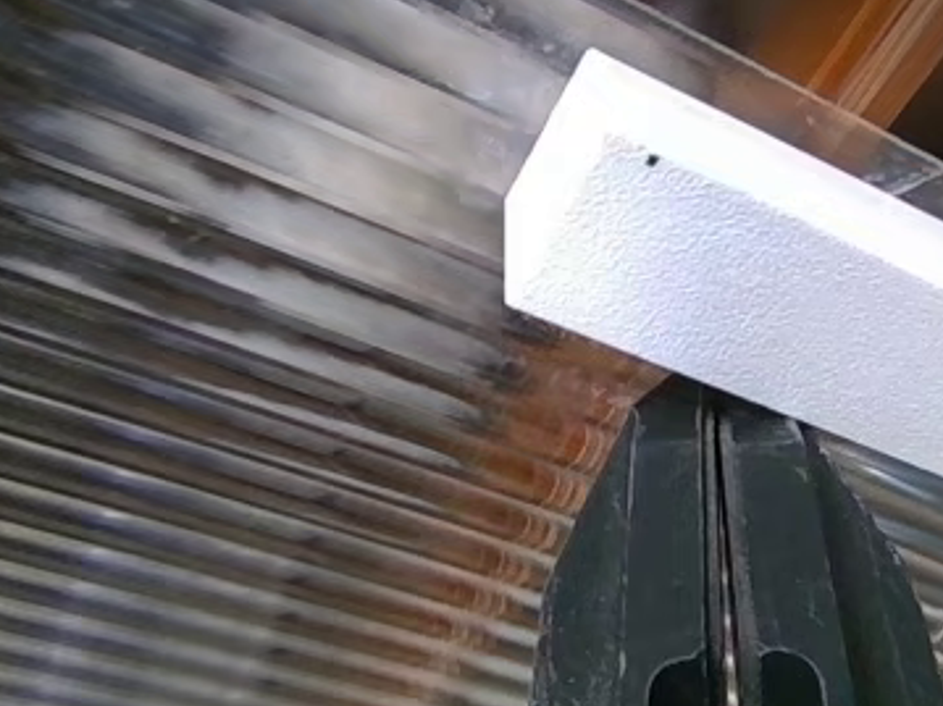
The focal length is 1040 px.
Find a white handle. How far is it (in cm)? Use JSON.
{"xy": [797, 266], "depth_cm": 9.6}
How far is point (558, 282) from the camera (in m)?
0.095
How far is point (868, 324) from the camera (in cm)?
10.0
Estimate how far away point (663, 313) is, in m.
0.097
